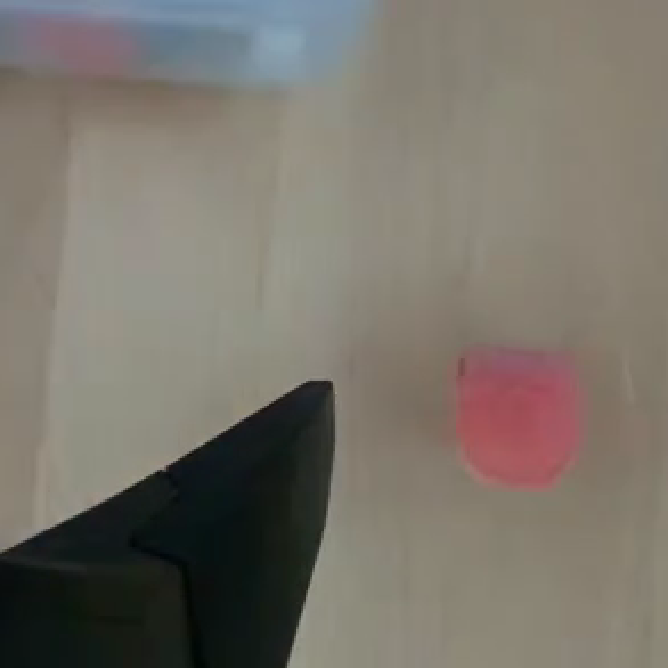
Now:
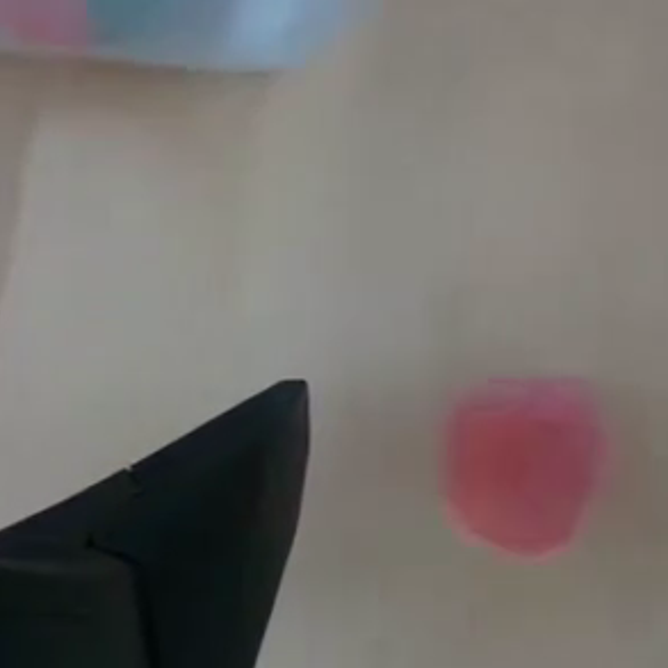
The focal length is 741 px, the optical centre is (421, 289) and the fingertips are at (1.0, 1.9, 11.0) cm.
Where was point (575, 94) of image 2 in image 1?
[550, 98]
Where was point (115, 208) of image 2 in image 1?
[152, 211]
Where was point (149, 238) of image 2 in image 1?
[185, 237]
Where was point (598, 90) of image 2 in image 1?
[569, 94]
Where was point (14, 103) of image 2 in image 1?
[50, 116]
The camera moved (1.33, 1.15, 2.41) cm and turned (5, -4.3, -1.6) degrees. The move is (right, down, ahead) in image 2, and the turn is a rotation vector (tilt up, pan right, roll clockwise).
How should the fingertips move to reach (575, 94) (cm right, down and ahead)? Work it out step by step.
Match in image 1: (550, 98)
Lens distortion: small
Corrected for the turn = (550, 98) rotated by (-5, 4.3, 1.6) degrees = (610, 168)
Shift in y = 168 - 94 = 74 px
Pixels from centre = 168 - 289 = -121 px
Depth = (focal length * move down - pixels from centre * move ahead) / shift = (741 * 1.15 - (-121) * 2.41) / 74 = (852.15 - (-291.61)) / 74 = 1143.76 / 74 = 15.5 cm
Right of the camera = (x - centre x) * depth / focal length = (575 - 421) * 15.5 / 741 = 3.2 cm
Down from the camera = (y - centre y) * depth / focal length = (94 - 289) * 15.5 / 741 = -4.1 cm
From the fingertips = (right, down, depth) - fingertips = (3.2, -4.1, 15.5) - (1.0, 1.9, 11.0) = (2.2, -6.0, 4.5) cm
Is that point where the fingertips would close? no
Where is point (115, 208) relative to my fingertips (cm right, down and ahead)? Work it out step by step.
Match in image 1: (152, 211)
Lens distortion: small
Corrected for the turn = (152, 211) rotated by (-5, 4.3, 1.6) degrees = (216, 271)
Shift in x = 216 - 115 = 101 px
Pixels from centre = 216 - 421 = -205 px
Depth = (focal length * move right - pixels from centre * move ahead) / shift = (741 * 1.33 - (-205) * 2.41) / 101 = (985.53 - (-494.05)) / 101 = 1479.58 / 101 = 14.6 cm
Right of the camera = (x - centre x) * depth / focal length = (115 - 421) * 14.6 / 741 = -6.0 cm
Down from the camera = (y - centre y) * depth / focal length = (208 - 289) * 14.6 / 741 = -1.6 cm
From the fingertips = (right, down, depth) - fingertips = (-6.0, -1.6, 14.6) - (1.0, 1.9, 11.0) = (-7.0, -3.5, 3.6) cm
Is that point where the fingertips would close? no
